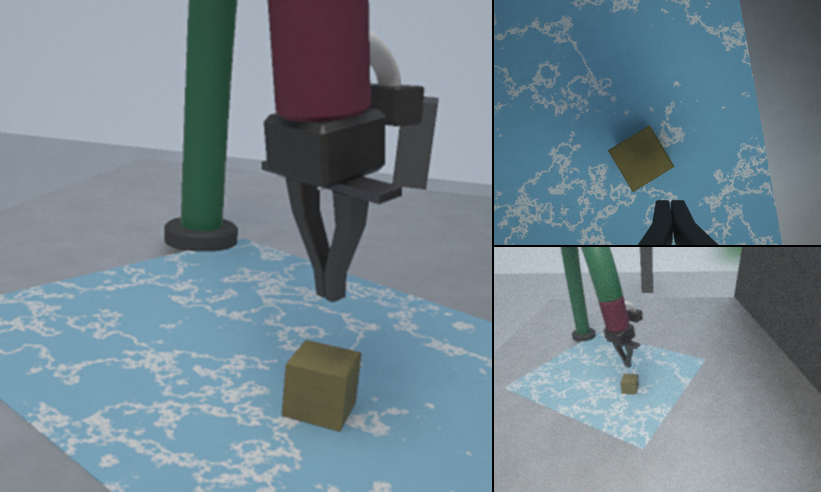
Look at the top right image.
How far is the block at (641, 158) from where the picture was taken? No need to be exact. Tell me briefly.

Relative to the camera, the block at (641, 158) sits at a depth of 6 inches.

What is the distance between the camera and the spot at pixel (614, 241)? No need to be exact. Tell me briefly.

From the lens, the spot at pixel (614, 241) is about 7 inches away.

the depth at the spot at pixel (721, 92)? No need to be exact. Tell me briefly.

The range from the camera to the spot at pixel (721, 92) is 8 inches.

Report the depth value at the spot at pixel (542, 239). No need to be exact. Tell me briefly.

The camera sees the spot at pixel (542, 239) at a depth of 7 inches.

